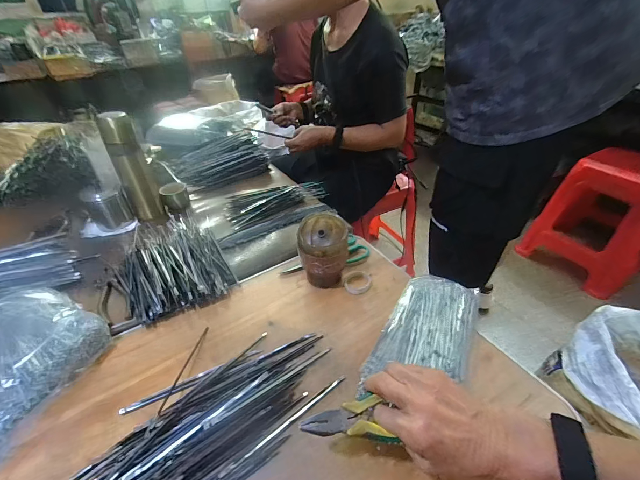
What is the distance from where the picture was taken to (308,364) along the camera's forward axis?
17.19 inches

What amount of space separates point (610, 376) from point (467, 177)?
42.3cm

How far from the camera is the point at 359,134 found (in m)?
0.859

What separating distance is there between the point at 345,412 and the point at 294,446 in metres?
0.098

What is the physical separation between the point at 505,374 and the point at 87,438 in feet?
1.797

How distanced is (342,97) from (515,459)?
921 mm

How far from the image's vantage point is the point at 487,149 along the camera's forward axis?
24.29 inches

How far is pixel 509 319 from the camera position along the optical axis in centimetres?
123.7

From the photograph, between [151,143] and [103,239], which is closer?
[103,239]

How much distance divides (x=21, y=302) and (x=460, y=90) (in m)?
0.862

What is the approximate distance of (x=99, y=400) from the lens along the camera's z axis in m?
0.407

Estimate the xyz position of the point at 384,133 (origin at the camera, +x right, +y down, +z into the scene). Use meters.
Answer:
(0.179, -0.296, 0.842)

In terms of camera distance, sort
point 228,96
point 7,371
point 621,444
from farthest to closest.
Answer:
point 228,96 → point 7,371 → point 621,444

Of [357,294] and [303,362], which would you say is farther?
[357,294]

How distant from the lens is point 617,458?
0.239m

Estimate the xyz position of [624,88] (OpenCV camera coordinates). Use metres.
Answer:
(0.557, -0.277, 0.554)

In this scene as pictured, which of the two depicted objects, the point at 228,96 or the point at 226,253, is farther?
the point at 228,96

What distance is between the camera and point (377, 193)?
104.7 cm

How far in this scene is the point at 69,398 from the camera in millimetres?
406

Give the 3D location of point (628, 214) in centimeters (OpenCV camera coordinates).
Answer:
(126.0, -10.4, 123.4)

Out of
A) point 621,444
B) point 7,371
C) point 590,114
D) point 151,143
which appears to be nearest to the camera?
point 621,444

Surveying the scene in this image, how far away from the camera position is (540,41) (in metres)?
0.493

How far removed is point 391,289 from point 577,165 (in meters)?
1.367
